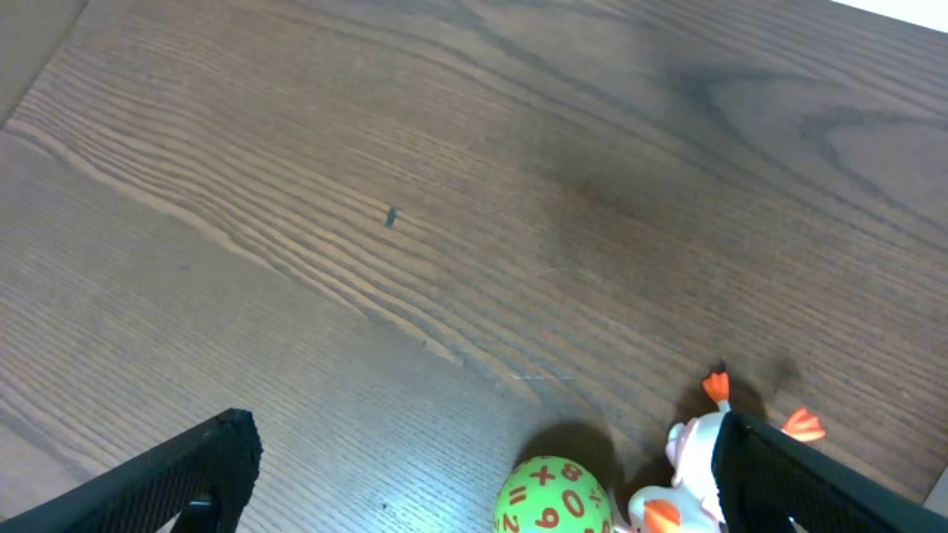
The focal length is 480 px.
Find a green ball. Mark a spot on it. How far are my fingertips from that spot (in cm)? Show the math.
Where the fingertips would meet: pixel (472, 437), depth: about 9.5 cm
Green ball: pixel (551, 501), depth: about 25.1 cm
Forward = object depth - fingertip depth = 25.1 - 9.5 = 15.6 cm
Right of the fingertips: about 4.0 cm
Down from the fingertips: about 8.9 cm
Total distance = sqrt(forward^2 + right^2 + down^2) = sqrt(15.6^2 + 4.0^2 + 8.9^2) = 18.4 cm
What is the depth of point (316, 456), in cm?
32.7
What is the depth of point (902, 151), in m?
0.320
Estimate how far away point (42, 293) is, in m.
0.381
